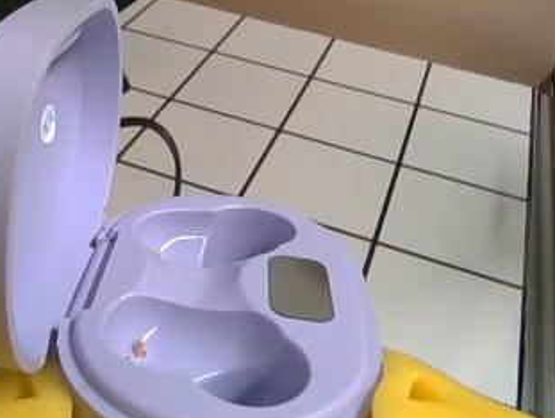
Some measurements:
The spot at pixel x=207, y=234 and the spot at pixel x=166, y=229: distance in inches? 0.3
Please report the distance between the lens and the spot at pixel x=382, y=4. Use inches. 30.2
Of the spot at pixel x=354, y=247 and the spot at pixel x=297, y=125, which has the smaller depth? spot at pixel x=354, y=247
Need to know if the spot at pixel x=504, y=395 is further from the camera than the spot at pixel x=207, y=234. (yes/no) yes
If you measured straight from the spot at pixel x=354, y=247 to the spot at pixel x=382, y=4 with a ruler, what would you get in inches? 14.8
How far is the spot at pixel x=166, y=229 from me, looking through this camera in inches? 4.5
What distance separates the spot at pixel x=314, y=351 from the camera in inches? 3.4
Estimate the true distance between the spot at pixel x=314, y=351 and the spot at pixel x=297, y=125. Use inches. 20.5
